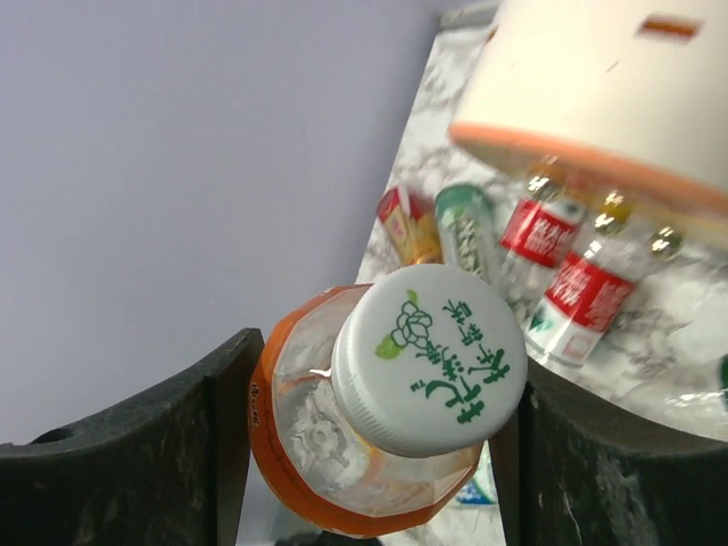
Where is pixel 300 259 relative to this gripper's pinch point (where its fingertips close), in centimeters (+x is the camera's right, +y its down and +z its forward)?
(-10.5, -4.1, 67.8)

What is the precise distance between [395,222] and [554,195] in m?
0.38

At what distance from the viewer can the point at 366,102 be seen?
80.3 cm

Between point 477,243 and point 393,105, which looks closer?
point 477,243

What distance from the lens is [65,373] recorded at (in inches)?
28.01

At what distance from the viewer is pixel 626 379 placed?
42.3 centimetres

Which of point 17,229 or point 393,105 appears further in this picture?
point 393,105

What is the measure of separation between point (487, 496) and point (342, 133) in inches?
22.62

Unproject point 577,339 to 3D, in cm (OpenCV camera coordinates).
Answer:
(18.5, 5.8, 41.5)

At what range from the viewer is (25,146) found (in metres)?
0.62

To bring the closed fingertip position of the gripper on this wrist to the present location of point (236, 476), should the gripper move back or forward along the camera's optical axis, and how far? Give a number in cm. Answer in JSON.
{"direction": "back", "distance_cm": 3.2}

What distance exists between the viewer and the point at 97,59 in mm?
625

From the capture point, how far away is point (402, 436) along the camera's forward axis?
0.08 m

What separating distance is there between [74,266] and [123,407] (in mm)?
682

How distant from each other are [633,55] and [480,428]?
0.644ft

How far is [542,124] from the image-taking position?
0.755 feet

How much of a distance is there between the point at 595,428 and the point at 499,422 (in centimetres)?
1.7

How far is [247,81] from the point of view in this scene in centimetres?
71.1

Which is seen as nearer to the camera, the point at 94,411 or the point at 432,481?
the point at 432,481

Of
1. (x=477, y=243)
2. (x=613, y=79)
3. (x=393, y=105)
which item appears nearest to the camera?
(x=613, y=79)

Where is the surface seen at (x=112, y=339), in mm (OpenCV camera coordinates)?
(-362, 96, 727)

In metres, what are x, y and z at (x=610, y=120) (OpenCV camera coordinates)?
(0.107, -0.067, 0.208)

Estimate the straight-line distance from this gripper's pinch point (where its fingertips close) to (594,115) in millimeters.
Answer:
148

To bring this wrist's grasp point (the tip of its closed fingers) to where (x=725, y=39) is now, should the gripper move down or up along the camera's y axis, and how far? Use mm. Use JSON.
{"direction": "up", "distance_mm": 113}

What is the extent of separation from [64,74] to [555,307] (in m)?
0.62

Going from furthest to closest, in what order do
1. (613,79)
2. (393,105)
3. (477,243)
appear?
(393,105) → (477,243) → (613,79)

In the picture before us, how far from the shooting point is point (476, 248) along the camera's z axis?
0.54 metres
